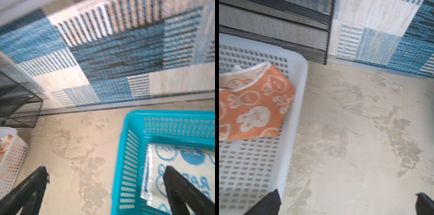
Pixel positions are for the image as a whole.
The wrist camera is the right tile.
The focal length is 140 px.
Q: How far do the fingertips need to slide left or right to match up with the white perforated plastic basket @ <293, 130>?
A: 3.6in left
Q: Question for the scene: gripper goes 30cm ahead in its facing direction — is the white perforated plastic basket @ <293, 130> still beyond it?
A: no
